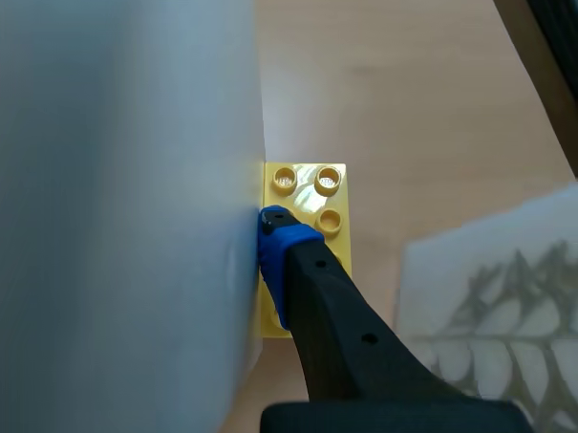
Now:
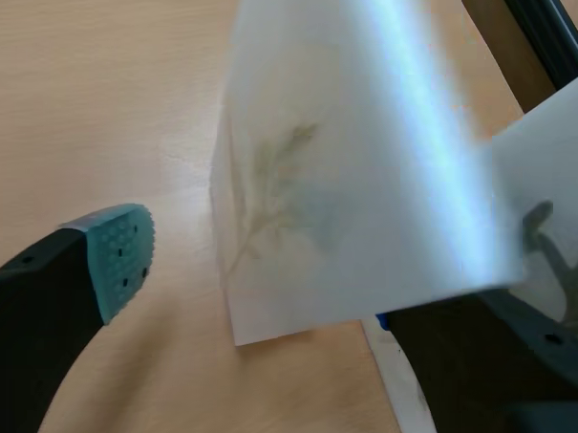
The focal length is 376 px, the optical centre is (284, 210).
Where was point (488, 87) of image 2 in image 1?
[545, 148]
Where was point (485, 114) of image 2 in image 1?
[541, 175]
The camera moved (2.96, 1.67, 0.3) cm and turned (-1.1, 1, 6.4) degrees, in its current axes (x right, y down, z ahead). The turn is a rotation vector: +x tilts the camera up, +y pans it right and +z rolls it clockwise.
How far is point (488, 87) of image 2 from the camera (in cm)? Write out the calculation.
Same point in image 1: (545, 148)
Lens distortion: small
With the camera's turn undone = (545, 148) rotated by (1.1, -1, -6.4) degrees = (528, 113)
Parallax in x = 528 - 488 = 40 px
Pixels from centre = 528 - 284 = 244 px
Depth = (focal length · move right - pixels from centre · move ahead) / parallax = (376 · 2.96 - 244 · 0.3) / 40 = (1112.96 - 73.2) / 40 = 1039.76 / 40 = 26.0 cm
